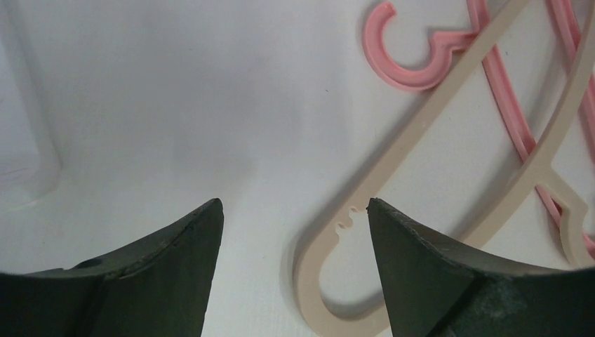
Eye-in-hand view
A mislabeled point sits on the pink hook at (449, 42) although it was supposed to mark the beige hook at (306, 276). Is the mistake an offset to the left or right?
[a] right
[b] left
=> [a] right
Suppose a hand passes sideways just in front of the lens, blocking the pink hook at (449, 42) later than the beige hook at (306, 276). From which side, right or left, did it enter?
[a] left
[b] right
=> [a] left
